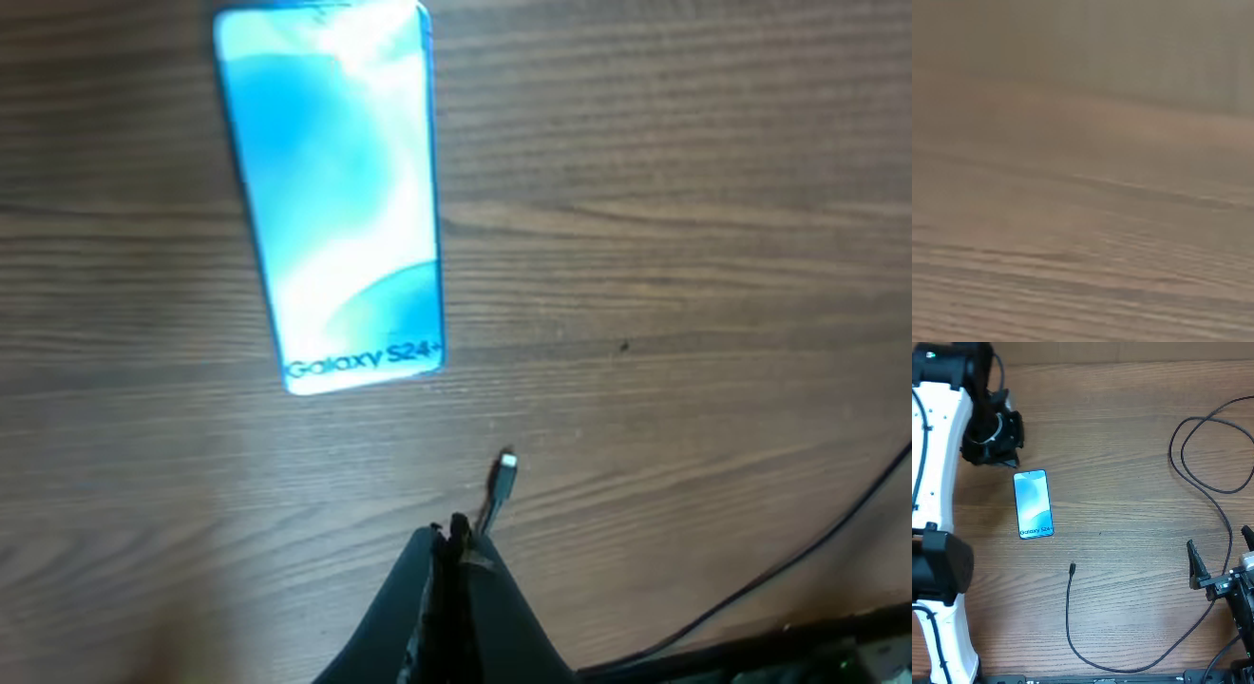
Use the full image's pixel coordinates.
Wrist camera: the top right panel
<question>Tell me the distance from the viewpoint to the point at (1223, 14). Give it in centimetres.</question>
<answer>60.9</answer>
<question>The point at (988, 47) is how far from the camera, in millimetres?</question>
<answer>732</answer>
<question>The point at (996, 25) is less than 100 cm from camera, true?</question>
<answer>Yep.</answer>
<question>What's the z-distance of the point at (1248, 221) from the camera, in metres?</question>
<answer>0.477</answer>
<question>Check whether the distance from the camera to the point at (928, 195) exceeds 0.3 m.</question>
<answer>Yep.</answer>
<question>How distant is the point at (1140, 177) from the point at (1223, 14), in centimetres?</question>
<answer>17.6</answer>
